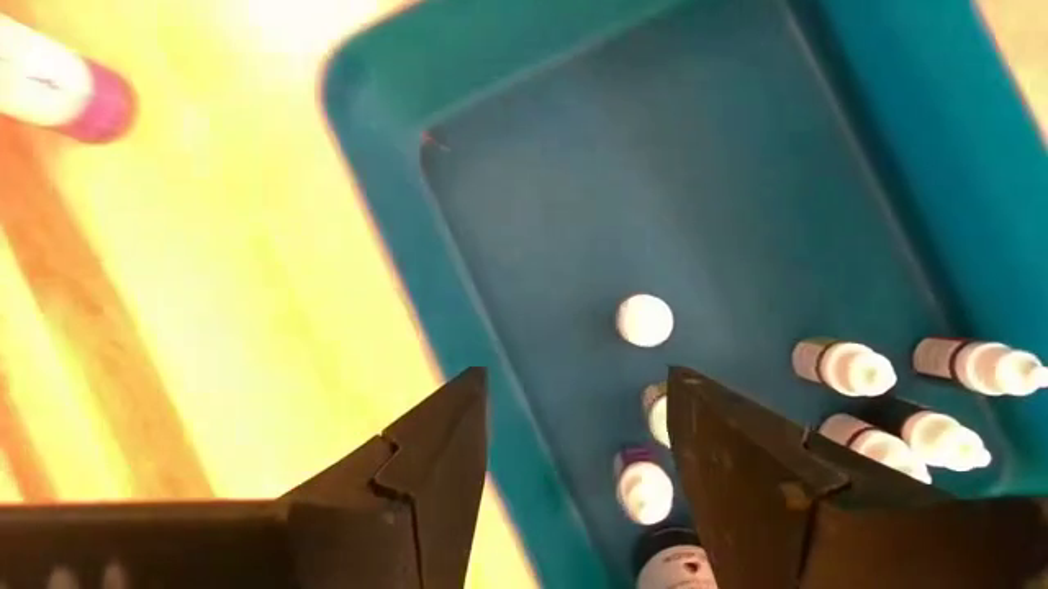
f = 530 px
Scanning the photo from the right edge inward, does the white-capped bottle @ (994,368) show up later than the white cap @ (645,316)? no
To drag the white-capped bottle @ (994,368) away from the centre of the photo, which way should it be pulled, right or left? right
